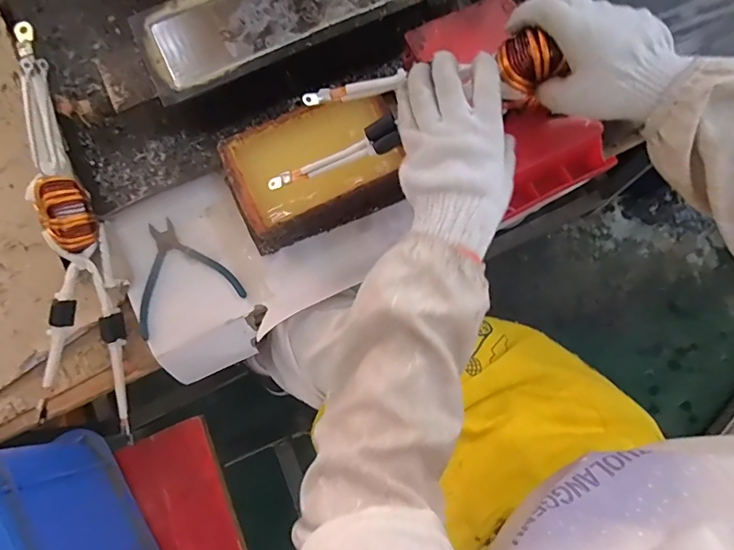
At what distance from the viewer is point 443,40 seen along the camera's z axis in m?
0.500

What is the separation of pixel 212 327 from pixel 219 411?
808 millimetres

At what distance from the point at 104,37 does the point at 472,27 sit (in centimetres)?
52.2

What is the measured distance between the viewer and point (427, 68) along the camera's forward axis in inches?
15.12

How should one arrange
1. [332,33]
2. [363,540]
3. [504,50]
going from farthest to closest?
[332,33], [504,50], [363,540]

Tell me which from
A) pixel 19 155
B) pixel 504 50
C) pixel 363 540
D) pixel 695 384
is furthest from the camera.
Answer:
pixel 695 384

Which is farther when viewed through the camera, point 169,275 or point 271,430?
point 271,430

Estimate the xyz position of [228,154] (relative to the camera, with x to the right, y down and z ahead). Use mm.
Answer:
(-162, -141, 535)

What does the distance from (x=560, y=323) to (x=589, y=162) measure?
956 millimetres

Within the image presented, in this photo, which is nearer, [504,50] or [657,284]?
[504,50]

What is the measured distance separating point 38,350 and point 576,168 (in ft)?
2.204

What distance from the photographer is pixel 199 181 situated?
591mm

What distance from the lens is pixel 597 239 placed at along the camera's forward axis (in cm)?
138.8

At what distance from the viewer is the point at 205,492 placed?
1.871ft

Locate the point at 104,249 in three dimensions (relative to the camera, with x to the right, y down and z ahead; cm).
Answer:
(-31.5, -3.1, 55.5)

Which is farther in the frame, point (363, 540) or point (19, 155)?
point (19, 155)

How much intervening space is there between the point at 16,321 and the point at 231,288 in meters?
0.290

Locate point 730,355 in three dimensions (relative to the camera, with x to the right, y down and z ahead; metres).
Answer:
(1.086, 0.239, 1.290)

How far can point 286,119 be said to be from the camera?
21.26 inches

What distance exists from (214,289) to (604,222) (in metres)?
1.283

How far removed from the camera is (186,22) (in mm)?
555

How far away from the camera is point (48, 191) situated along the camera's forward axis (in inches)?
20.56

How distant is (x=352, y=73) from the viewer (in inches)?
24.27
